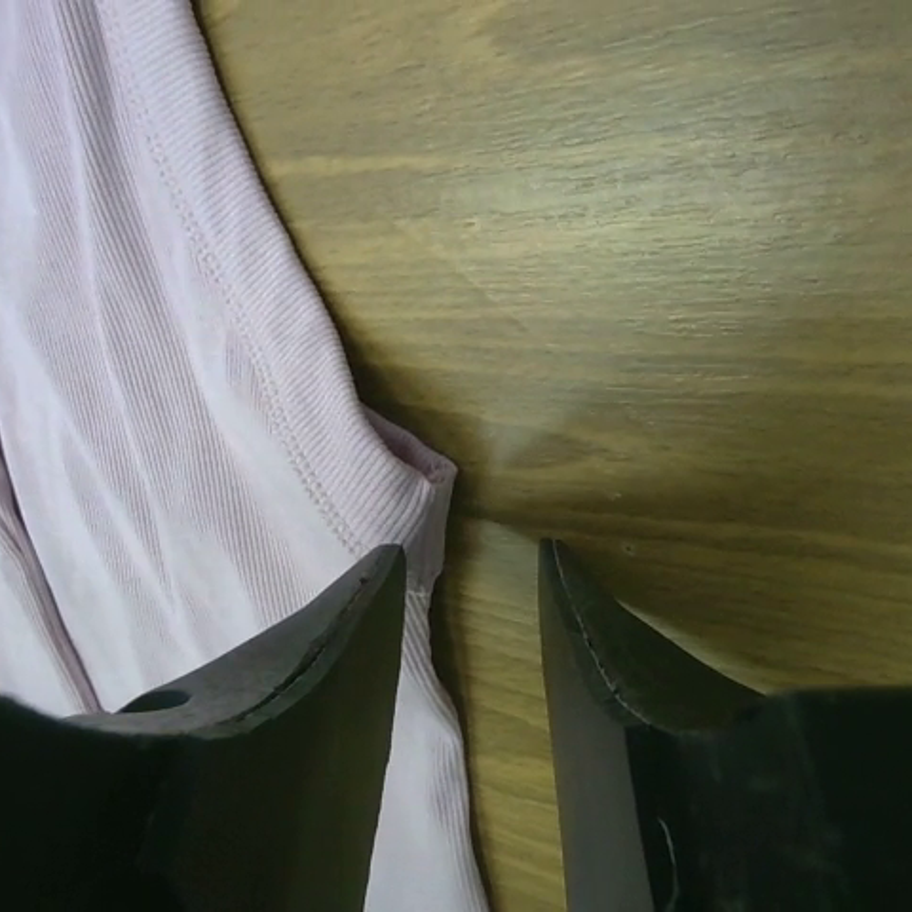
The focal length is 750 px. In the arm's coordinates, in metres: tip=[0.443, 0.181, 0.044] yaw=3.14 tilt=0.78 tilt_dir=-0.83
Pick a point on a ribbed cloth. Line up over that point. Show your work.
Ribbed cloth: pixel (147, 460)
Where the gripper would land: (504, 536)
Error right in the picture ≈ -0.124 m
Error up in the picture ≈ -0.004 m
Picture right, in the arm's axes = (cos(yaw), sin(yaw)) = (cos(3.14), sin(3.14)) = (-1.000, 0.002)
Picture up, in the arm's axes = (-sin(yaw), cos(yaw)) = (-0.002, -1.000)
Move = error right * picture right + error up * picture up = -0.124 * (-1.000, 0.002) + (-0.004) * (-0.002, -1.000) = (0.124, 0.004) m
Target = tip + move = (0.443, 0.181) + (0.124, 0.004) = (0.567, 0.185) m
Length of the move = sqrt(0.124^2 + 0.004^2) = 0.124 m
Lined up before moving (within 0.02 m)? 0.124 >= 0.02, so no
